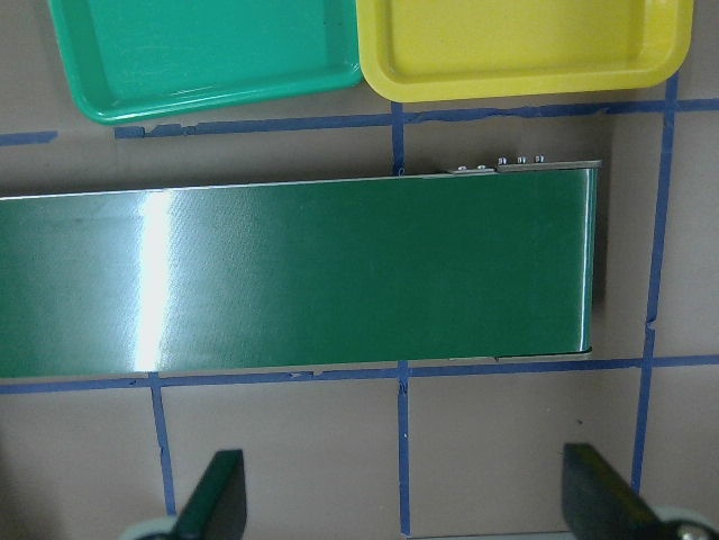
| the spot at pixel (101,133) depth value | 46 centimetres |
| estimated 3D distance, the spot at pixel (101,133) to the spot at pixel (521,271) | 38 centimetres |
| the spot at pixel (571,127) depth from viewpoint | 46 centimetres |
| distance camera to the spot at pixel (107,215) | 41 centimetres |
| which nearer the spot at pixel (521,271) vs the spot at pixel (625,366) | The spot at pixel (521,271) |
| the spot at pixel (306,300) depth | 42 centimetres |
